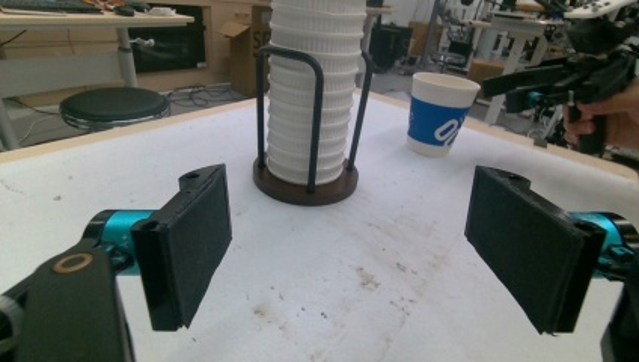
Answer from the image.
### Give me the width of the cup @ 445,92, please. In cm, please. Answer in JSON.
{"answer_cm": 6.2}

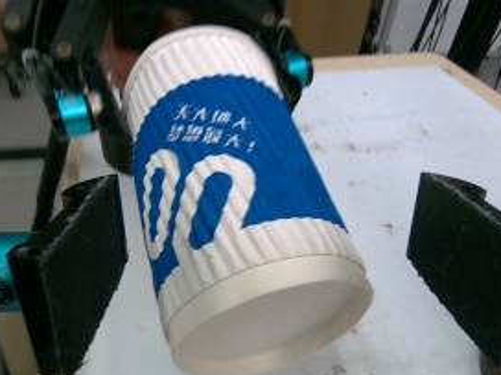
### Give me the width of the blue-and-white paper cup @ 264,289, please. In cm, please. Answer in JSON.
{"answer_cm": 4.9}

